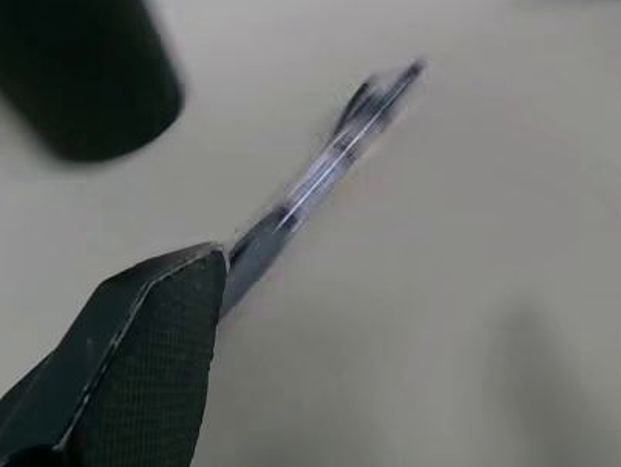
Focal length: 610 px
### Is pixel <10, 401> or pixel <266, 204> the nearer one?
Depth-wise, of pixel <10, 401> and pixel <266, 204>, the nearer is pixel <10, 401>.

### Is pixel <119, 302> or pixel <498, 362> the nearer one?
Depth-wise, of pixel <119, 302> and pixel <498, 362>, the nearer is pixel <119, 302>.

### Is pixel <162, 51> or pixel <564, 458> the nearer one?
Depth-wise, of pixel <162, 51> and pixel <564, 458>, the nearer is pixel <564, 458>.

